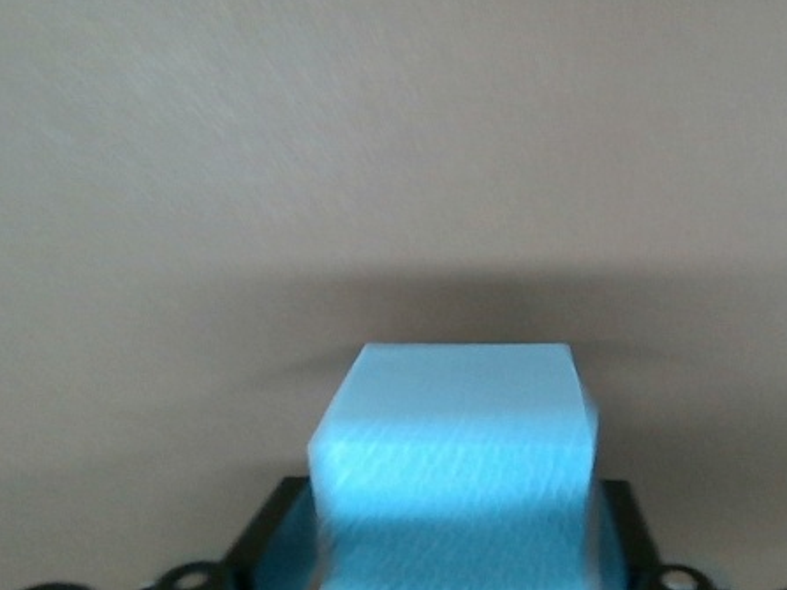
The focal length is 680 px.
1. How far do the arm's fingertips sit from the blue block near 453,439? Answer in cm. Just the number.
2.8
